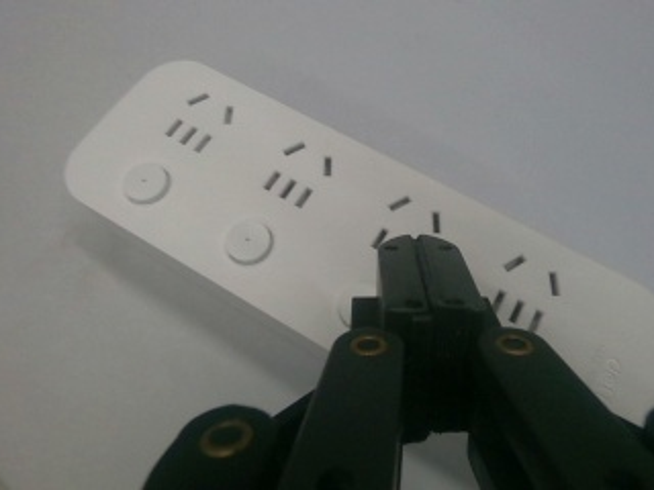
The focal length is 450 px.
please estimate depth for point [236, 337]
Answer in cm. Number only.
16.7
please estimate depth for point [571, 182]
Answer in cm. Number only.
18.2
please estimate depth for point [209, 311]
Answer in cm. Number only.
17.1
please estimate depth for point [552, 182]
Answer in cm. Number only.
18.2
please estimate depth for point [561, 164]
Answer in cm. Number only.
18.5
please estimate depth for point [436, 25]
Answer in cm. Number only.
21.5
